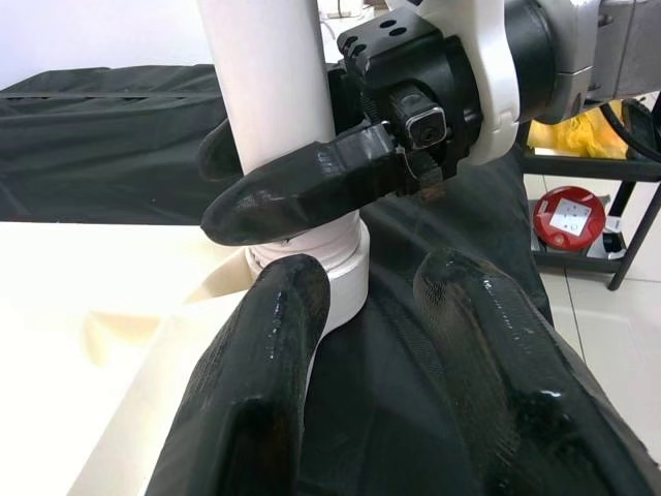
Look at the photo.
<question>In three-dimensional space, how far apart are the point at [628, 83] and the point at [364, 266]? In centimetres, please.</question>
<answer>12.7 cm.</answer>
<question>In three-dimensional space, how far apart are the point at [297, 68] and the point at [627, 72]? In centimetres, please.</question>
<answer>11.0 cm.</answer>
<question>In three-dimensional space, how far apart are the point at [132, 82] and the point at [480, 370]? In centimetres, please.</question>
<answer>58.9 cm.</answer>
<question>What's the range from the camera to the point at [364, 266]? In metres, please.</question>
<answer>0.208 m.</answer>
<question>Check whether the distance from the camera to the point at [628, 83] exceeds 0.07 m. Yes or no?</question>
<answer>Yes.</answer>
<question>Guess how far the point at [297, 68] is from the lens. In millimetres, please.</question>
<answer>139 mm.</answer>
